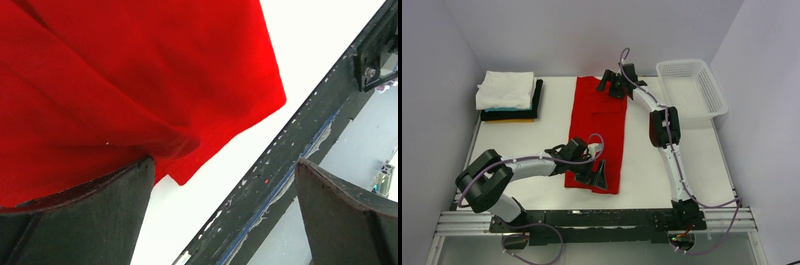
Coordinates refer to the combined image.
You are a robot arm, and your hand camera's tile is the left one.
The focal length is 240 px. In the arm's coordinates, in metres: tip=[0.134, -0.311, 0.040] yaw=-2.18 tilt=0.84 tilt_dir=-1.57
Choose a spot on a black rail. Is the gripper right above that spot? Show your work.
Black rail: at (288, 159)
Spot straight below the gripper: (199, 145)
Offset right in the picture ≈ 0.123 m
Offset up in the picture ≈ -0.065 m
Picture right, in the arm's axes = (cos(yaw), sin(yaw)) = (cos(-2.18), sin(-2.18)) = (-0.572, -0.820)
Picture up, in the arm's axes = (-sin(yaw), cos(yaw)) = (0.820, -0.572)
Move = offset right × picture right + offset up × picture up = 0.123 × (-0.572, -0.820) + (-0.065) × (0.820, -0.572) = (-0.124, -0.064) m
New position = tip + move = (0.134, -0.311) + (-0.124, -0.064) = (0.010, -0.375) m
Distance to move = √((-0.124)² + (-0.064)²) = 0.140 m
Lined up (within 0.02 m)? 0.140 ≥ 0.02, so no
